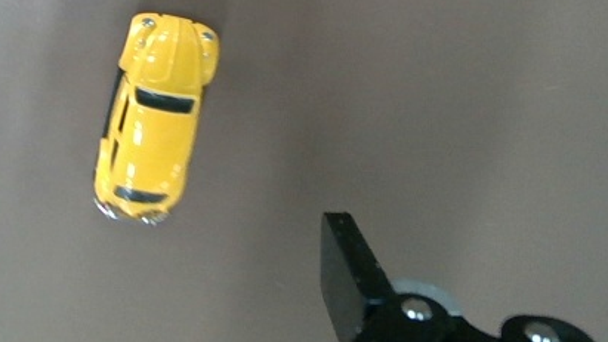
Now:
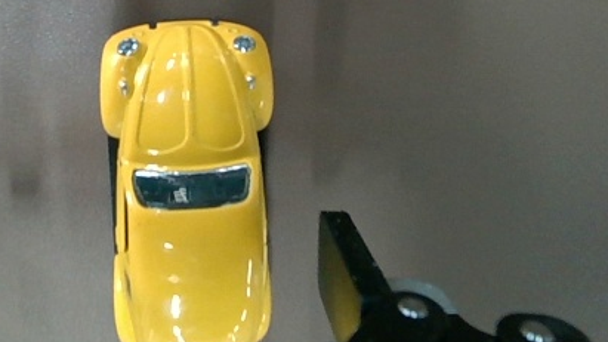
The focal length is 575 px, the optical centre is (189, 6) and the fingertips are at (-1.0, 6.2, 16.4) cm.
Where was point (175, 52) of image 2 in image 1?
[170, 32]
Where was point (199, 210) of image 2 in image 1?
[165, 112]
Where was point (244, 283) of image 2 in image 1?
[177, 157]
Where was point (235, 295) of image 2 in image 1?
[171, 162]
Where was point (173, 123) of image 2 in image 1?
[161, 68]
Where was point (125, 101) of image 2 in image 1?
[138, 50]
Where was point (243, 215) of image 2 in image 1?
[186, 121]
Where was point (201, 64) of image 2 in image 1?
[183, 41]
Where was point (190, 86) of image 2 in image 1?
[174, 52]
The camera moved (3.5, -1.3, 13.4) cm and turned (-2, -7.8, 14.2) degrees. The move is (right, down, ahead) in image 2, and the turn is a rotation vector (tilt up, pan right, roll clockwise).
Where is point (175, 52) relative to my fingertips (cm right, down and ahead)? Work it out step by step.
In image 1: (170, 32)
Lens distortion: small
Without the rotation = (170, 32) rotated by (2, 7.8, -14.2) degrees = (252, 6)
Parallax in x = 252 - 175 = 77 px
Pixels from centre = 252 - 189 = 63 px
Depth = (focal length · move right - pixels from centre · move ahead) / parallax = (575 · 3.5 - 63 · 13.4) / 77 = (2012.5 - 844.2) / 77 = 1168.3 / 77 = 15.2 cm
Right of the camera = (x - centre x) · depth / focal length = (175 - 189) · 15.2 / 575 = -0.4 cm
Down from the camera = (y - centre y) · depth / focal length = (52 - 6) · 15.2 / 575 = 1.2 cm
From the fingertips = (right, down, depth) - fingertips = (-0.4, 1.2, 15.2) - (-1.0, 6.2, 16.4) = (0.6, -5.0, -1.2) cm
Between the fingers? no
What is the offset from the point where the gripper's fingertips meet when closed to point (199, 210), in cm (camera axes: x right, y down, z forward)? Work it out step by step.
In image 1: (165, 112)
Lens distortion: small
Without the rotation = (165, 112) rotated by (2, 7.8, -14.2) degrees = (267, 85)
Parallax in y = 85 - 210 = -125 px
Pixels from centre = 85 - 6 = 79 px
Depth = (focal length · move down - pixels from centre · move ahead) / parallax = (575 · (-1.3) - 79 · 13.4) / (-125) = (-747.5 - 1058.6) / (-125) = -1806.1 / (-125) = 14.4 cm
Right of the camera = (x - centre x) · depth / focal length = (199 - 189) · 14.4 / 575 = 0.3 cm
Down from the camera = (y - centre y) · depth / focal length = (210 - 6) · 14.4 / 575 = 5.1 cm
From the fingertips = (right, down, depth) - fingertips = (0.3, 5.1, 14.4) - (-1.0, 6.2, 16.4) = (1.3, -1.1, -2.0) cm
Between the fingers? maybe
